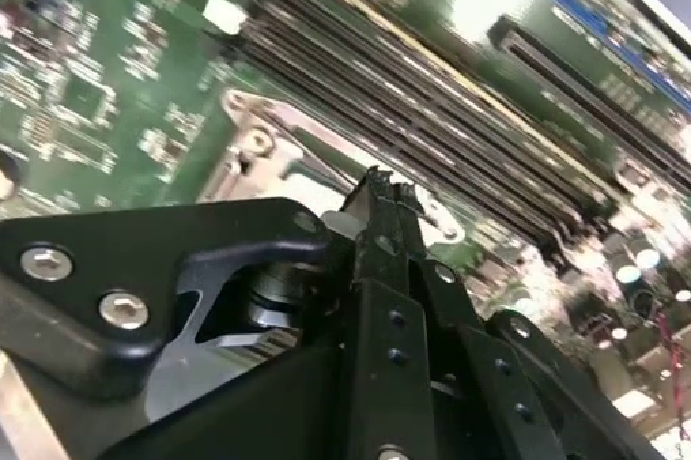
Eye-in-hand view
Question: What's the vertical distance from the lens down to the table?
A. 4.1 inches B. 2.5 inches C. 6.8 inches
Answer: C. 6.8 inches

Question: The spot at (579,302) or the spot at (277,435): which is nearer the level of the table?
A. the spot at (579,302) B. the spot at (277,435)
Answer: A. the spot at (579,302)

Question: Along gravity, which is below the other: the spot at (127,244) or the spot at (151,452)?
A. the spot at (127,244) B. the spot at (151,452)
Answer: A. the spot at (127,244)

